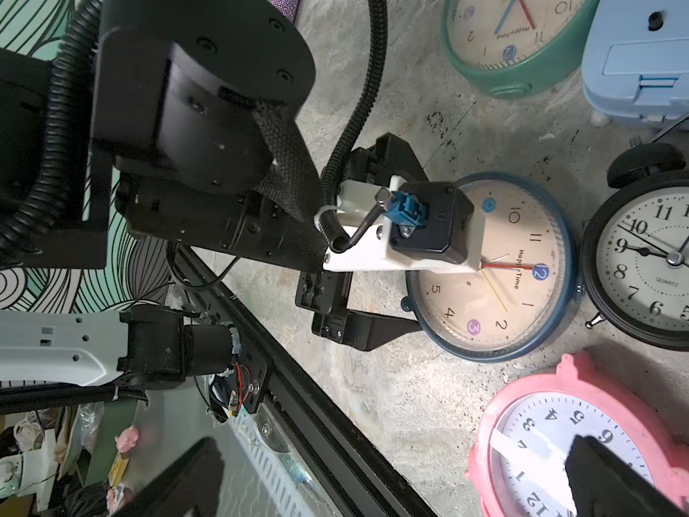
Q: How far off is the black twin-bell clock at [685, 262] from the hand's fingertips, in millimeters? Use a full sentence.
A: Right now, the black twin-bell clock at [685, 262] is 169 millimeters from the gripper tips.
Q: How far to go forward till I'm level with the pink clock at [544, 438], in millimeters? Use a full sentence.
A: The fingertips would come level with the pink clock at [544, 438] after a forward move of 77 millimeters.
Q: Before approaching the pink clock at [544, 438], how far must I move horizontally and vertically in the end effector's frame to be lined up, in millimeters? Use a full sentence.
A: Move the gripper 89 millimeters to the right and 91 millimeters down.
